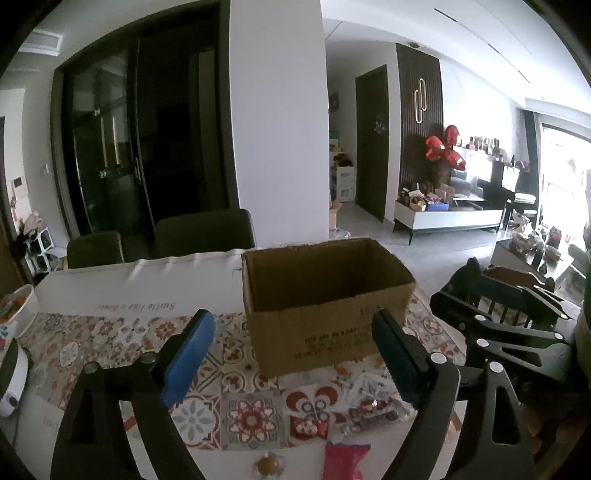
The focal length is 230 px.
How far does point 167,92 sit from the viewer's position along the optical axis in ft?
3.58

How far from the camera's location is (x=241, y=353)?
0.36 m

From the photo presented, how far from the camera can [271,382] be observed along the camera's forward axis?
0.31 metres

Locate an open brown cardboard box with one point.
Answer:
[325, 307]

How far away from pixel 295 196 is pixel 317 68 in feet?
2.83

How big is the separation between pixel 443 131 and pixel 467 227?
123.9cm

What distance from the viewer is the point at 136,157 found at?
119.3 centimetres

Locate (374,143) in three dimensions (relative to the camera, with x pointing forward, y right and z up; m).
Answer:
(2.697, 1.111, 1.461)

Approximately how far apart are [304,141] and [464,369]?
141.1 cm

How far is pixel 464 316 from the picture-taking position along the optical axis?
0.10m

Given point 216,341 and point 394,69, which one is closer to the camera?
point 216,341

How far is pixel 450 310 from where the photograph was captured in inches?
4.58

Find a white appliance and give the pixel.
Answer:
(12, 381)

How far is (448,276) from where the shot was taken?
5.580 feet

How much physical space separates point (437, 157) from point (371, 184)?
108.5cm

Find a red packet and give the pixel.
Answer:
[344,462]

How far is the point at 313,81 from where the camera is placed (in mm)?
1098

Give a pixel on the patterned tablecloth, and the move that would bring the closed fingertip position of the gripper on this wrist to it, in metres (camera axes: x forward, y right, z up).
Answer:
(122, 333), offset (0.245, -0.377, -0.148)

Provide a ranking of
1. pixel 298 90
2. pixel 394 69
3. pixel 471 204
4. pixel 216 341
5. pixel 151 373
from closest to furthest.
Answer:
pixel 151 373, pixel 216 341, pixel 298 90, pixel 394 69, pixel 471 204

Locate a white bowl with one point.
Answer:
(19, 307)

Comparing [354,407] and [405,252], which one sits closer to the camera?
[354,407]

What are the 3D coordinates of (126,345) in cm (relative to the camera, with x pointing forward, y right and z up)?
(34.9, -34.7, -19.6)
